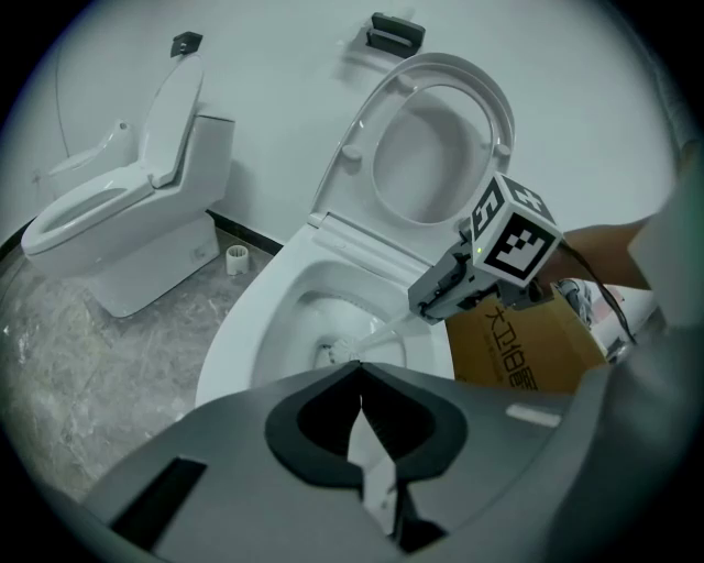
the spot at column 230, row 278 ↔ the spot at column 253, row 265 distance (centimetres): 13.6
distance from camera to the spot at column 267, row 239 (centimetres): 80.5
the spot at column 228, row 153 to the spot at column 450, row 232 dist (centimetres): 76.8
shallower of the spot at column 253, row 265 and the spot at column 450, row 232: spot at column 450, row 232
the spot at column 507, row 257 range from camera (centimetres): 11.7
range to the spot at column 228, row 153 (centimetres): 42.8
